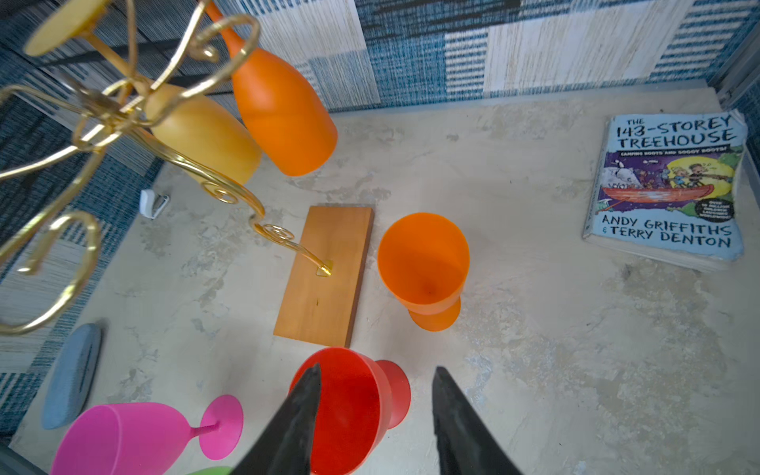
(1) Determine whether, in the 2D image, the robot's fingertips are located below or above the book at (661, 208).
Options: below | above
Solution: below
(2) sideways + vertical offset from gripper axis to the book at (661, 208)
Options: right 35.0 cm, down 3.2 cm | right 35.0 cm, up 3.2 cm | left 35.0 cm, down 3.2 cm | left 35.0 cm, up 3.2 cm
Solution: right 35.0 cm, down 3.2 cm
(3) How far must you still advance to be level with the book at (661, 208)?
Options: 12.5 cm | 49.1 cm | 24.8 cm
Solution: 24.8 cm
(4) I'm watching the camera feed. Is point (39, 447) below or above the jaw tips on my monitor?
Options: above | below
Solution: below
